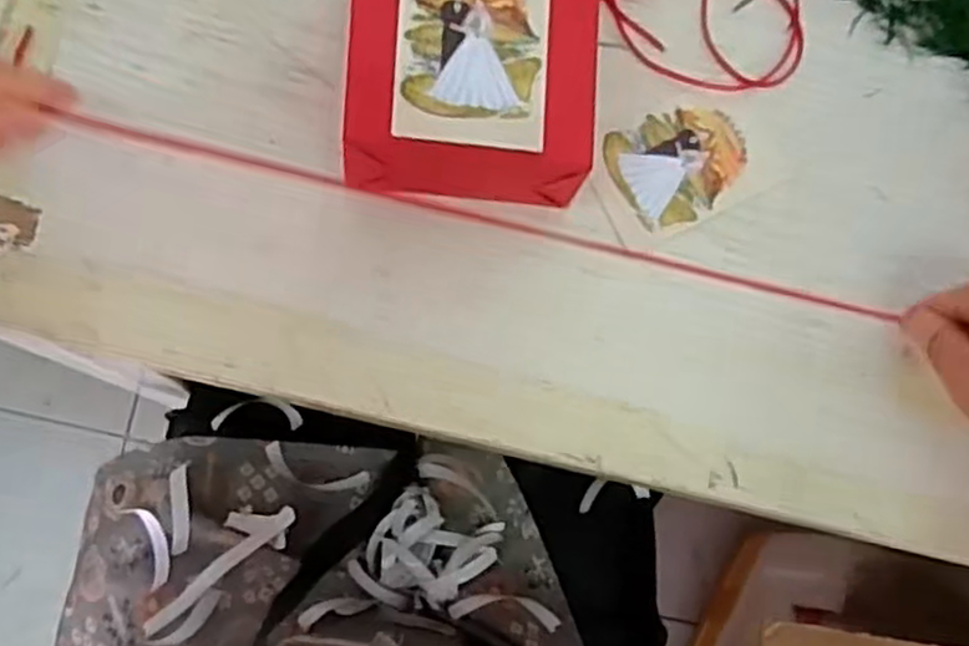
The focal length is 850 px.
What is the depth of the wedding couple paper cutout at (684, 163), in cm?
39.6
